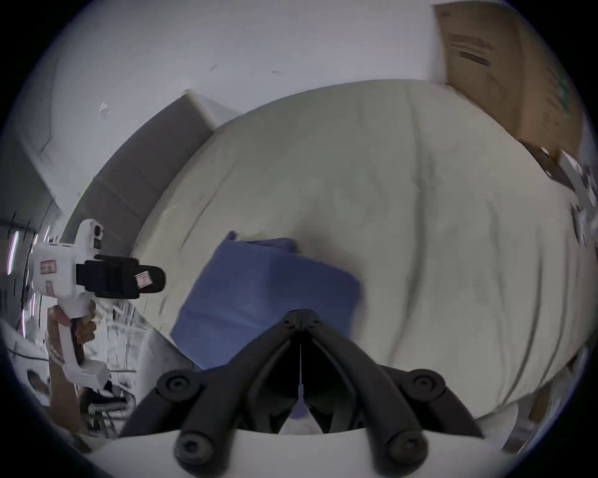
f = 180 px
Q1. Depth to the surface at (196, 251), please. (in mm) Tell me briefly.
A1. In this image, the depth of the surface at (196, 251) is roughly 342 millimetres.

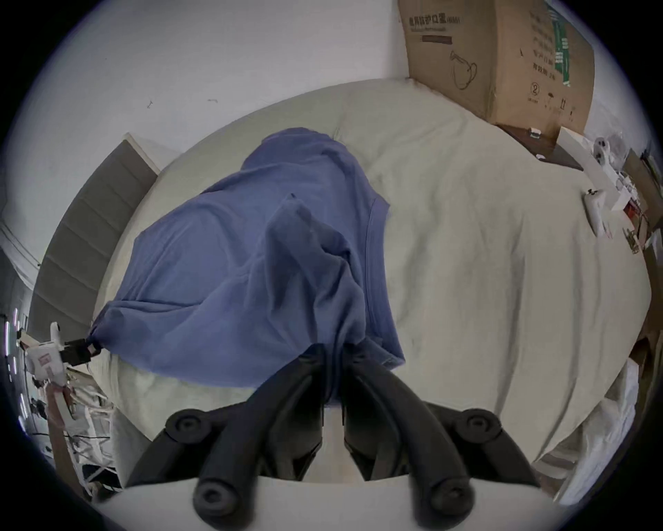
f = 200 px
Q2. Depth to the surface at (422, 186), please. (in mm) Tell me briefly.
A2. In this image, the depth of the surface at (422, 186) is roughly 230 millimetres.

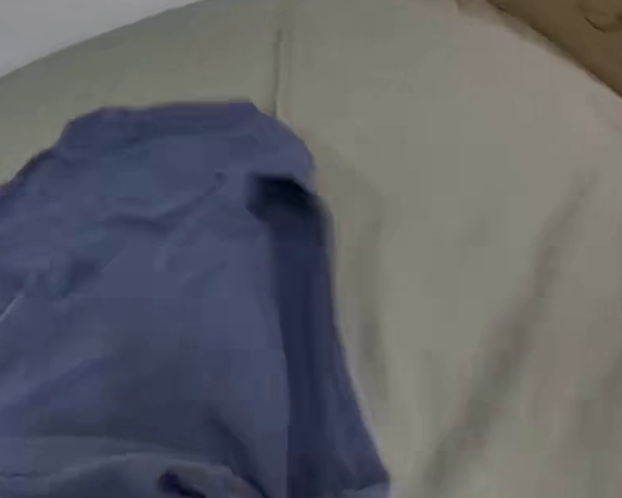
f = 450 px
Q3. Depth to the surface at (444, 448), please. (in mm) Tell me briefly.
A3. In this image, the depth of the surface at (444, 448) is roughly 180 millimetres.

